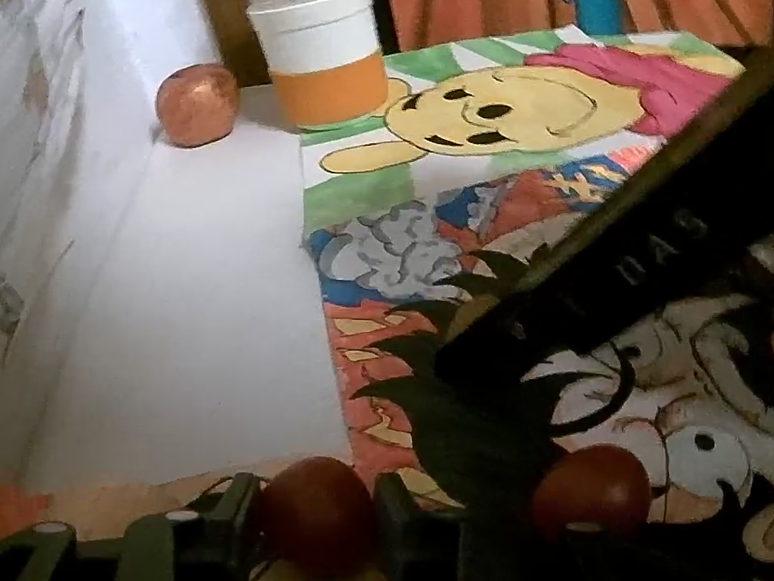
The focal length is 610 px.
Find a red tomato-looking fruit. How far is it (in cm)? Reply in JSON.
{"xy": [316, 517], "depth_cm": 15.0}
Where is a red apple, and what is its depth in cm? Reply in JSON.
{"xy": [198, 98], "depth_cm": 40.4}
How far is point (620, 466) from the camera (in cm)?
13.8
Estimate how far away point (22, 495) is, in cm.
19.6
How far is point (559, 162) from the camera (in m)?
0.29
